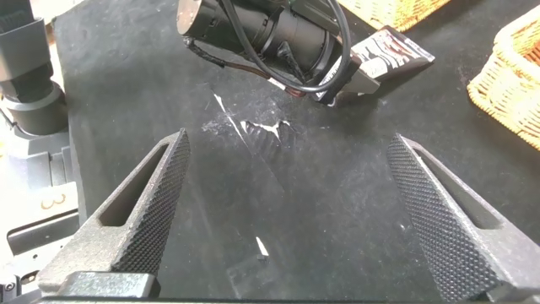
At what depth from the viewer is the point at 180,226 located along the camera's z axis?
0.31 m

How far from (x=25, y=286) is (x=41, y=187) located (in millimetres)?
145

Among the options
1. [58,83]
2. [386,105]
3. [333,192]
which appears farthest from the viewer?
[58,83]

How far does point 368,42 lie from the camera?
0.32m

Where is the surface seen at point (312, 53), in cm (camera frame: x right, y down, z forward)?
(3.9, -8.8, 23.7)

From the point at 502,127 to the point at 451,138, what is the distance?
0.05m

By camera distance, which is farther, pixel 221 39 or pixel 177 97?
pixel 177 97

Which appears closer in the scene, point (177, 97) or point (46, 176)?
point (177, 97)

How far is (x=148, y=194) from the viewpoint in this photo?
9.3 centimetres

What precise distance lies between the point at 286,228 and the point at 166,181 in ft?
0.64

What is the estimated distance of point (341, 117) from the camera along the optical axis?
1.044 feet

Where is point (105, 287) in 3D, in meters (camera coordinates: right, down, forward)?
(-0.040, 0.032, 0.066)

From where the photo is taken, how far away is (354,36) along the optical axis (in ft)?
1.20

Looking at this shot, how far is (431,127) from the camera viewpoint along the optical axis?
28.5 cm

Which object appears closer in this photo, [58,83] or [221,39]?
[221,39]

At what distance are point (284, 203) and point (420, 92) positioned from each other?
0.641 ft

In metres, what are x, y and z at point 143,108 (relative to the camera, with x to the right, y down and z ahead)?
(-0.187, -0.070, 0.411)

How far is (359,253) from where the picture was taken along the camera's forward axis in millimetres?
253

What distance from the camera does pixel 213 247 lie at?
0.960 ft

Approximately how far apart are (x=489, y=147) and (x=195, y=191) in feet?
1.02

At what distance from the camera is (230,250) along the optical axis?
28.6cm

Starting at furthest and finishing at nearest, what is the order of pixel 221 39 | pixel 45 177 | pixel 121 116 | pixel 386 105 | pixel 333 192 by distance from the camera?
1. pixel 45 177
2. pixel 121 116
3. pixel 386 105
4. pixel 333 192
5. pixel 221 39

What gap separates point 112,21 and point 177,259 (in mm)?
500
